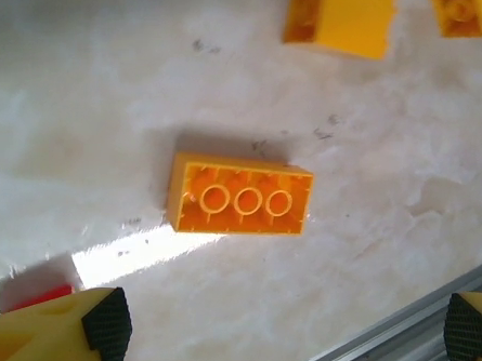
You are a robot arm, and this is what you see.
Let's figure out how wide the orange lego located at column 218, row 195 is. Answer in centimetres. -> Around 3.3 centimetres across.
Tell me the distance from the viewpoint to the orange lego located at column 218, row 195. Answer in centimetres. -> I'd estimate 19.0 centimetres.
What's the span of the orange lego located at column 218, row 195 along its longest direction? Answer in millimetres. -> Around 65 millimetres, longest side.
